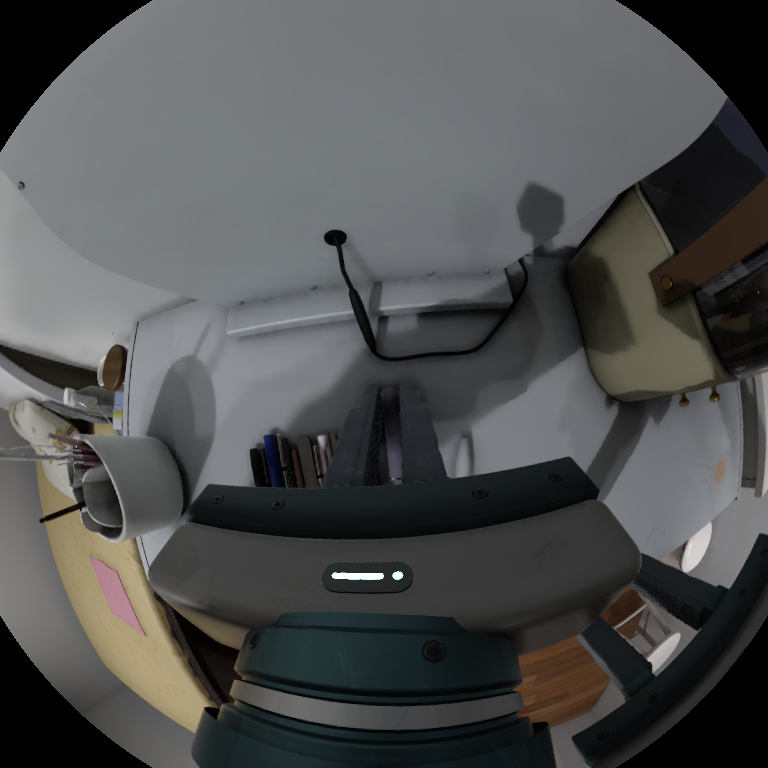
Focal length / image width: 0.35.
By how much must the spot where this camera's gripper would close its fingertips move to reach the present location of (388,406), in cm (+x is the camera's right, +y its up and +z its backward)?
(-0.2, -0.8, 0.1)

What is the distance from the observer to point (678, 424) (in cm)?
18.3

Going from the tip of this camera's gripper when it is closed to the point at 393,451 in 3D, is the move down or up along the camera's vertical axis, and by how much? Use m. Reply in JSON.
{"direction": "down", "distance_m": 0.042}

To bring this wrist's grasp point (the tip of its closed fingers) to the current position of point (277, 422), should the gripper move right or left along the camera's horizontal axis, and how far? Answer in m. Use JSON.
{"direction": "left", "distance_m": 0.101}

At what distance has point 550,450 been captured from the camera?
0.202m

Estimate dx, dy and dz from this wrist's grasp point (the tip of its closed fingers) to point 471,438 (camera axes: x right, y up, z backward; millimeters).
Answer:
(67, -35, -3)

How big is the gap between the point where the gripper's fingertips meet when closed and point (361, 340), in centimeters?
5.9

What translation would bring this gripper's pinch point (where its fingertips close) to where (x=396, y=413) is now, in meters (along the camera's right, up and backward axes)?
(0.004, -0.013, 0.002)

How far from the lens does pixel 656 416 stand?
0.190 meters

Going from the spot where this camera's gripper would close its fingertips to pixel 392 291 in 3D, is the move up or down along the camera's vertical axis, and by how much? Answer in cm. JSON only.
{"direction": "up", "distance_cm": 8.8}

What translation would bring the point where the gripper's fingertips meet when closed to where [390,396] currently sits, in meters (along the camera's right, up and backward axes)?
(0.000, 0.000, 0.000)

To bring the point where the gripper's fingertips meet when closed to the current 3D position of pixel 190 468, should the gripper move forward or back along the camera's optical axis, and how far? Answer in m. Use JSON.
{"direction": "forward", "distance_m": 0.022}

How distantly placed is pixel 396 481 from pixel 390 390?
0.233 feet

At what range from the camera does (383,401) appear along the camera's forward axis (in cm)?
21.1

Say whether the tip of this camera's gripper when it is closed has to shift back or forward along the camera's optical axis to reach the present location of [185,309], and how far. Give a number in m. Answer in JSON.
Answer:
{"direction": "forward", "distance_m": 0.054}

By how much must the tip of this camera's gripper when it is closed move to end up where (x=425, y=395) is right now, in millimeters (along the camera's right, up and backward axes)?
(29, 0, -12)

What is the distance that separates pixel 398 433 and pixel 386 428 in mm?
10

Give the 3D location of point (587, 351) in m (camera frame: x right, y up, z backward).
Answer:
(0.194, 0.031, -0.206)

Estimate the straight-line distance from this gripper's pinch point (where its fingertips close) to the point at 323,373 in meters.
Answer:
0.065
